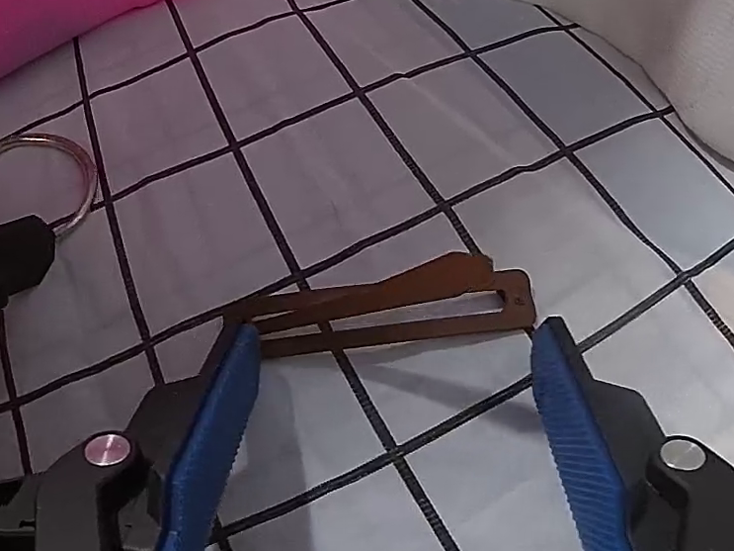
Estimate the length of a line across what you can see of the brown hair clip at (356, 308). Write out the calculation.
Physical size: about 6.6 cm
Endpoints: (239, 323), (531, 287)
Apparent size = sqrt((531 - 239)^2 + (323 - 287)^2) = 294 px
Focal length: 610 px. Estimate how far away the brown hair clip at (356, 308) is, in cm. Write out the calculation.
Distance from the camera = focal length * physical size / apparent size = 610 * 6.6 / 294 = 13.7 cm
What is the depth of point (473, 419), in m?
0.117
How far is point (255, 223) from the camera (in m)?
0.149
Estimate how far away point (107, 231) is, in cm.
14.9
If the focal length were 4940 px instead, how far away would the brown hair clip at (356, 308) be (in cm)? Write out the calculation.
Distance from the camera = focal length * physical size / apparent size = 4940 * 6.6 / 294 = 110.9 cm
